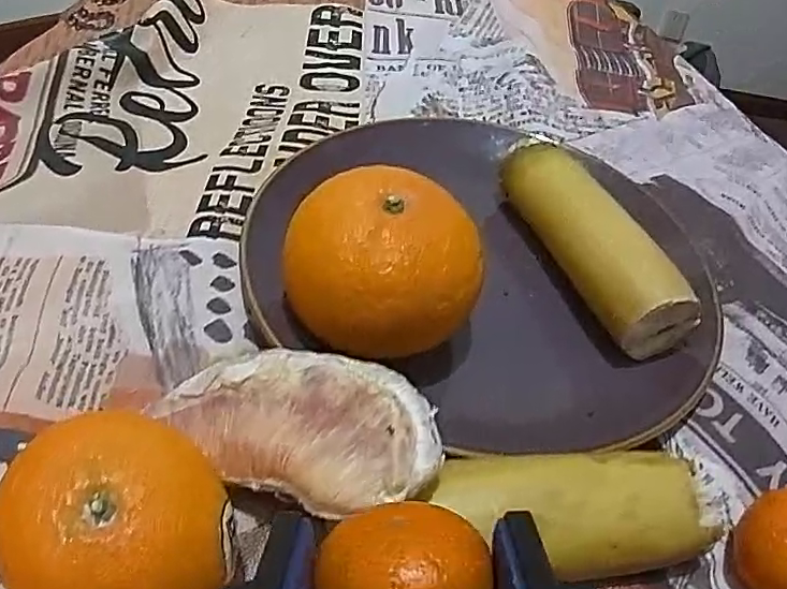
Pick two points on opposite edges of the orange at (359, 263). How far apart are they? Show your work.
Real size ≈ 6.5 cm
Edge pixels: (282, 269), (482, 254)
Apparent size = sqrt((482 - 282)^2 + (269 - 254)^2) = 201 px
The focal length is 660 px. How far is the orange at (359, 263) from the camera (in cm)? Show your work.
Depth = focal length * real size / apparent size = 660 * 6.5 / 201 = 21.3 cm
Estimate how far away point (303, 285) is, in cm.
20.6
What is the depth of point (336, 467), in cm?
15.9
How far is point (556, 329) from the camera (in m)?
0.254
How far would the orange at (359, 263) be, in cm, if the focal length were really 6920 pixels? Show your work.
Depth = focal length * real size / apparent size = 6920 * 6.5 / 201 = 223.8 cm
